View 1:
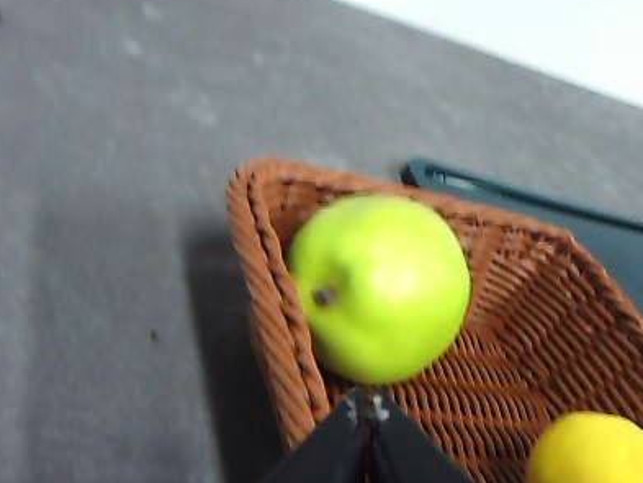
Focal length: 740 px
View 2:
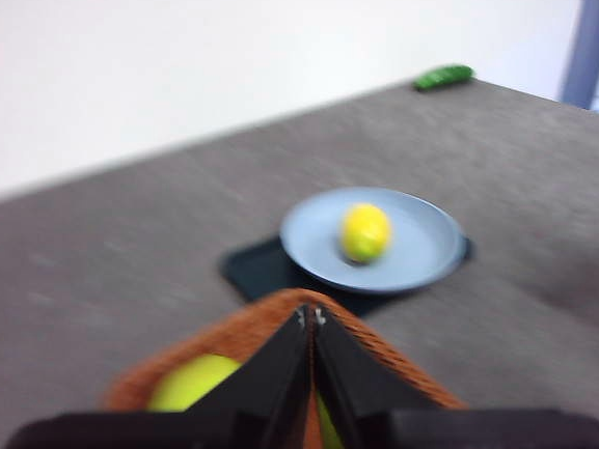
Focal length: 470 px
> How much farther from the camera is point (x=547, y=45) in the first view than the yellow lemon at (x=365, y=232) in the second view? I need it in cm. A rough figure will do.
40 centimetres
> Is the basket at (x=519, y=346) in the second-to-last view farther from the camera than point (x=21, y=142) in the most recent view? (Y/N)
N
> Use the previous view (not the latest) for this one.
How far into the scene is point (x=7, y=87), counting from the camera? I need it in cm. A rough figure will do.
40 centimetres
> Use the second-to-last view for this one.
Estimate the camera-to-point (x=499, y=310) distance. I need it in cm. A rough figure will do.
38 centimetres
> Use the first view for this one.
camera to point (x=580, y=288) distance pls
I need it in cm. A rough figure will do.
36 centimetres
